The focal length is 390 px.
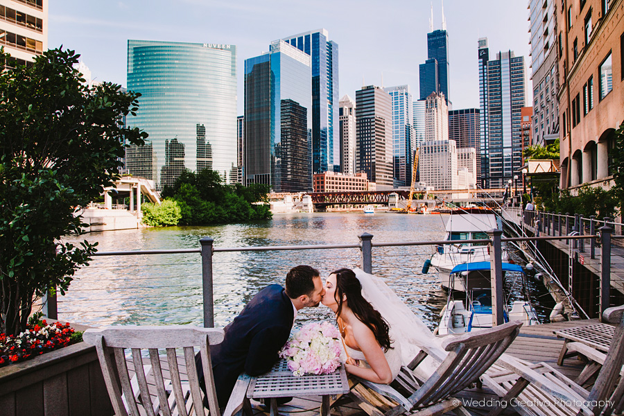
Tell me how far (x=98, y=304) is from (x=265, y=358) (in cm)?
1778

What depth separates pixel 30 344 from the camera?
2.70 m

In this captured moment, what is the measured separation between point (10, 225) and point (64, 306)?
15545mm

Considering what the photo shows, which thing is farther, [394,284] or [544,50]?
[544,50]

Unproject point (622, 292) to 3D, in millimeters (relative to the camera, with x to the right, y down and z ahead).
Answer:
(6250, 1711, 7922)

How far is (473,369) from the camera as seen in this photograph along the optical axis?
2.55 meters

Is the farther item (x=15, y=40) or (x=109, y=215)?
(x=109, y=215)

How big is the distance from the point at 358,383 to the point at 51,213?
8.10ft

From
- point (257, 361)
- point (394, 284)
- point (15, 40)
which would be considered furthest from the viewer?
point (15, 40)

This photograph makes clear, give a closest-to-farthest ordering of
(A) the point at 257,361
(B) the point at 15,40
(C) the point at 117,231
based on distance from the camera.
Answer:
(A) the point at 257,361 < (B) the point at 15,40 < (C) the point at 117,231

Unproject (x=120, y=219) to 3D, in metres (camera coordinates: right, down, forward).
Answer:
(-26.69, 1.60, 54.94)

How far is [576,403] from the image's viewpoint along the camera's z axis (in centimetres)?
259

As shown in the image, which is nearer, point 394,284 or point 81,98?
point 81,98

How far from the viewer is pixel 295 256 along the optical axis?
27.4m

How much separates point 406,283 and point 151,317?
437 inches

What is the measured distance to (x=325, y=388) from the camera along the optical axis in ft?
8.05

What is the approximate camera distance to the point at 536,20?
65438 millimetres

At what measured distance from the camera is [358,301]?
9.15ft

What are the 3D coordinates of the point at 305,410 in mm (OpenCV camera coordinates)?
(-54, 1667, 3232)

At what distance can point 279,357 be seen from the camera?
280 cm

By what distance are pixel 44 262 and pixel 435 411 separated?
2.95 meters

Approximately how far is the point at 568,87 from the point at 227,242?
30.5m

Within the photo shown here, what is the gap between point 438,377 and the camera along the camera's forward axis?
2400 mm
